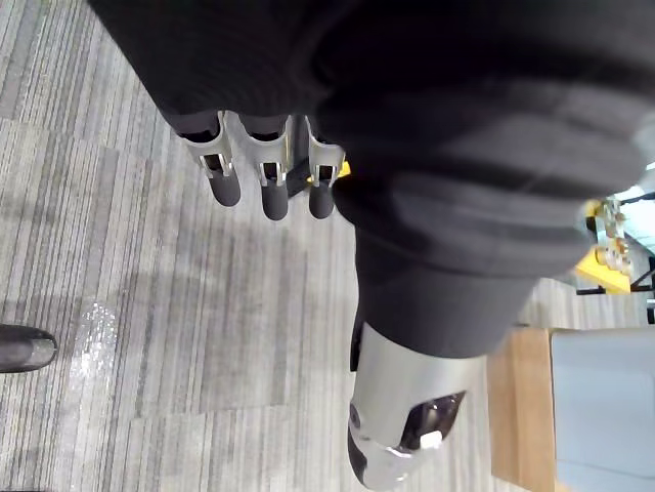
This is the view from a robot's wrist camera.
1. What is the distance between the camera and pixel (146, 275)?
54.9cm, roughly.
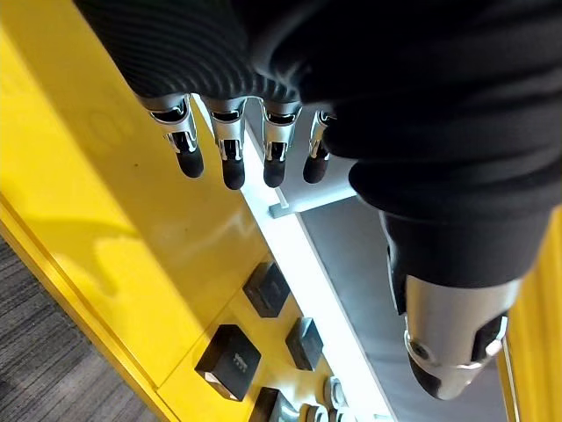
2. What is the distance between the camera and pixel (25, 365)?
45.0cm, roughly.
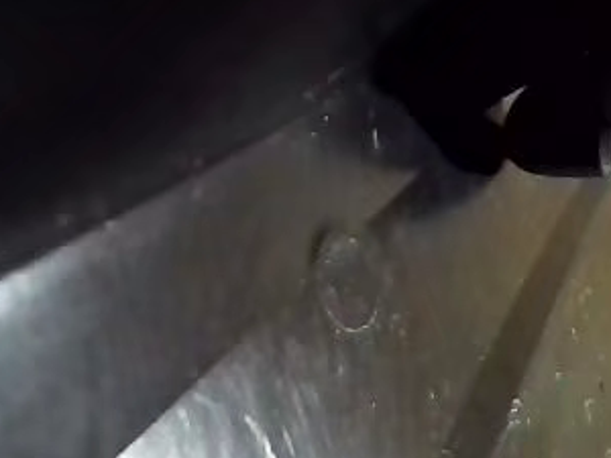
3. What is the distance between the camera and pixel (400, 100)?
11.2cm, roughly.
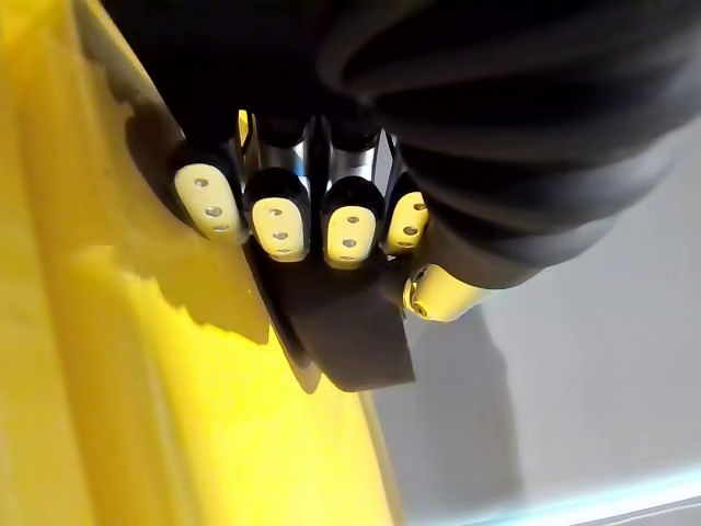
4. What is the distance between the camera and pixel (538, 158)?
5.2cm, roughly.
